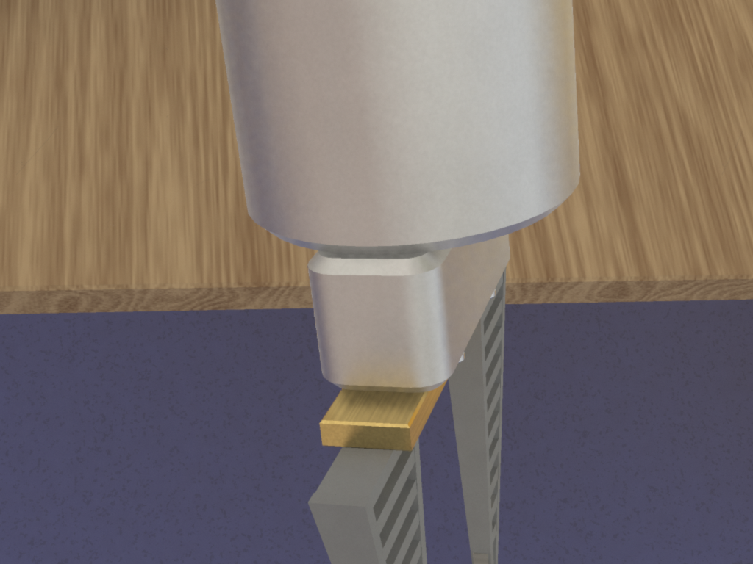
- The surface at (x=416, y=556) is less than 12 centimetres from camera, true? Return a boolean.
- false
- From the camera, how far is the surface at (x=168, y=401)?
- 138.9 centimetres
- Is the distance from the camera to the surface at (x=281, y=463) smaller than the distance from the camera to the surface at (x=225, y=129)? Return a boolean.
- false
